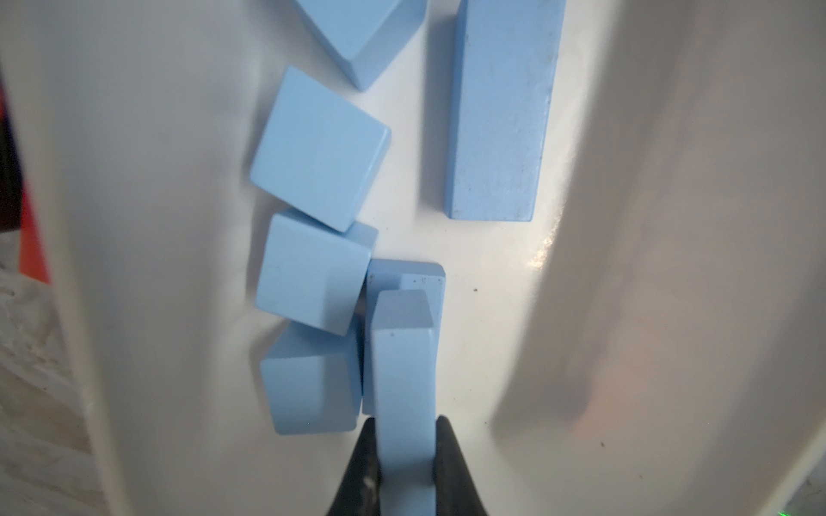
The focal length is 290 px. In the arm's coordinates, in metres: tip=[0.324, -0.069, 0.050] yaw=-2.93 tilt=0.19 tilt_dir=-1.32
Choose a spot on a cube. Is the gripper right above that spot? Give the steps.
Cube: pixel (314, 267)
Where the gripper would land: (408, 429)
Error right in the image ≈ -0.029 m
Error up in the image ≈ 0.051 m
Image right, in the arm's axes = (cos(yaw), sin(yaw)) = (cos(-2.93), sin(-2.93)) = (-0.978, -0.210)
Image up, in the arm's axes = (-sin(yaw), cos(yaw)) = (0.210, -0.978)
Move = error right × image right + error up × image up = -0.029 × (-0.978, -0.210) + 0.051 × (0.210, -0.978) = (0.039, -0.044) m
Goal = tip + move = (0.324, -0.069) + (0.039, -0.044) = (0.363, -0.113) m
Length of the move = √(0.039² + (-0.044)²) = 0.059 m
Lined up (within 0.02 m)? 0.059 ≥ 0.02, so no
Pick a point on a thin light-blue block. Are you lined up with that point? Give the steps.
Thin light-blue block: pixel (506, 33)
Where the gripper would land: (408, 429)
Error right in the image ≈ 0.028 m
Error up in the image ≈ 0.113 m
Image right, in the arm's axes = (cos(yaw), sin(yaw)) = (cos(-2.93), sin(-2.93)) = (-0.978, -0.210)
Image up, in the arm's axes = (-sin(yaw), cos(yaw)) = (0.210, -0.978)
Move = error right × image right + error up × image up = 0.028 × (-0.978, -0.210) + 0.113 × (0.210, -0.978) = (-0.004, -0.116) m
Goal = tip + move = (0.324, -0.069) + (-0.004, -0.116) = (0.320, -0.185) m
Length of the move = √((-0.004)² + (-0.116)²) = 0.116 m
Lined up (within 0.02 m)? 0.116 ≥ 0.02, so no
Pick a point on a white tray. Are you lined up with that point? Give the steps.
White tray: pixel (632, 350)
Where the gripper would land: (408, 429)
Error right in the image ≈ 0.086 m
Error up in the image ≈ 0.015 m
Image right, in the arm's axes = (cos(yaw), sin(yaw)) = (cos(-2.93), sin(-2.93)) = (-0.978, -0.210)
Image up, in the arm's axes = (-sin(yaw), cos(yaw)) = (0.210, -0.978)
Move = error right × image right + error up × image up = 0.086 × (-0.978, -0.210) + 0.015 × (0.210, -0.978) = (-0.081, -0.033) m
Goal = tip + move = (0.324, -0.069) + (-0.081, -0.033) = (0.243, -0.102) m
Length of the move = √((-0.081)² + (-0.033)²) = 0.087 m
Lined up (within 0.02 m)? 0.087 ≥ 0.02, so no
